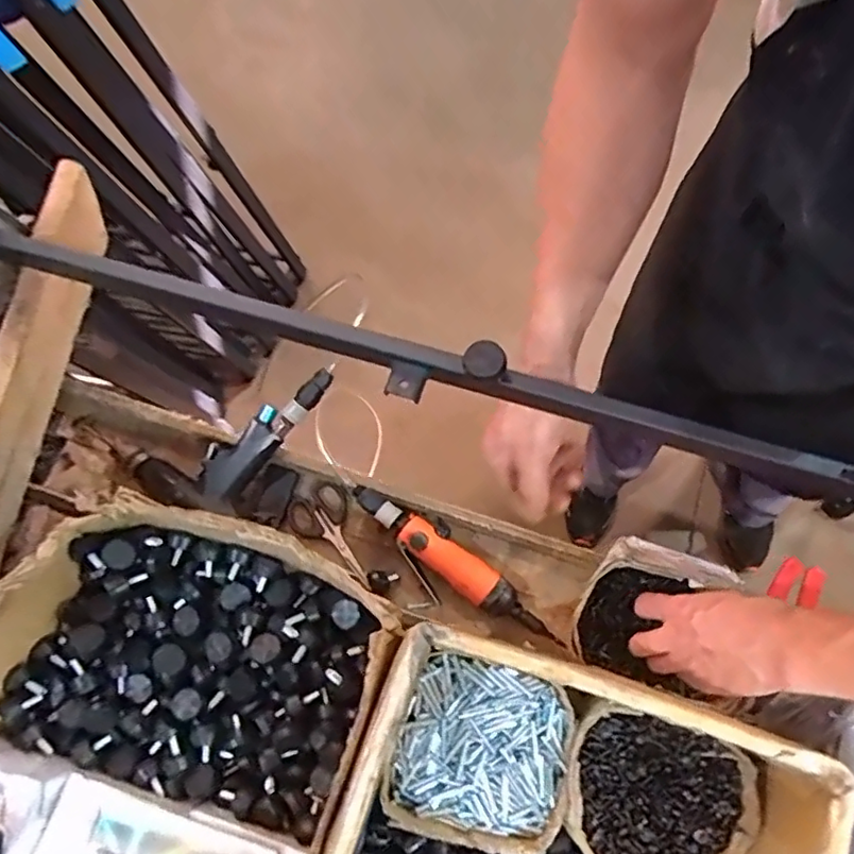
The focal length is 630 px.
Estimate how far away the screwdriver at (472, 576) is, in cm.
68.8
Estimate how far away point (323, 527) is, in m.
0.706
